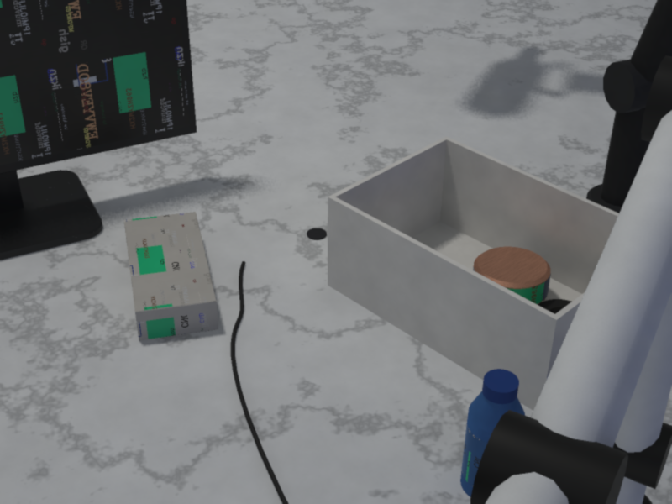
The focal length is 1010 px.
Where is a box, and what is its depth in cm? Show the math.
Location: (170, 276)
Edge pixels: (131, 280), (208, 270)
Size in pixels = sqrt((208 - 131)^2 + (280 - 270)^2) = 78 px
Actual size ≈ 8.4 cm
Distance = focal length * actual size / size in pixels = 1010 * 8.4 / 78 = 108.8 cm
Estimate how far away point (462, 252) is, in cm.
122.8
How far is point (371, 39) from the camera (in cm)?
176.3
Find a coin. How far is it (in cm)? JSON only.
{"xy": [317, 233], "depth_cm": 125.9}
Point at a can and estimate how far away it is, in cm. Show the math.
Location: (516, 271)
Edge pixels: (484, 251), (549, 285)
Size in pixels = sqrt((549 - 484)^2 + (285 - 251)^2) = 73 px
Actual size ≈ 8.4 cm
Distance = focal length * actual size / size in pixels = 1010 * 8.4 / 73 = 116.2 cm
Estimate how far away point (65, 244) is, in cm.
123.6
